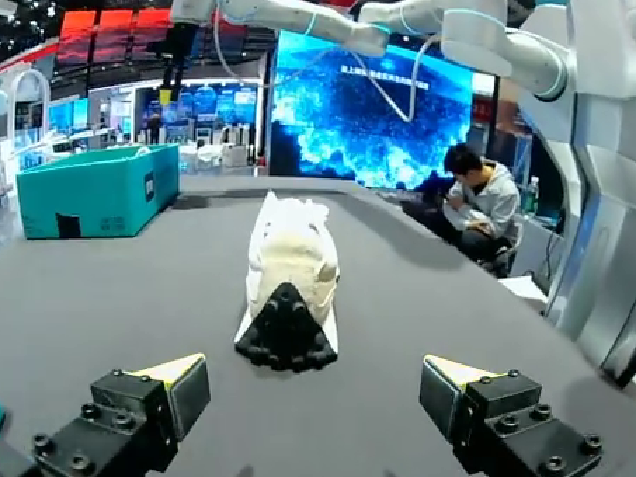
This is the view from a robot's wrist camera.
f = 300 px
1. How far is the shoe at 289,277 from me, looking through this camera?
21 cm.
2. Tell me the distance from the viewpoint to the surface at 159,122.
484 cm.
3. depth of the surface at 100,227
44 cm.
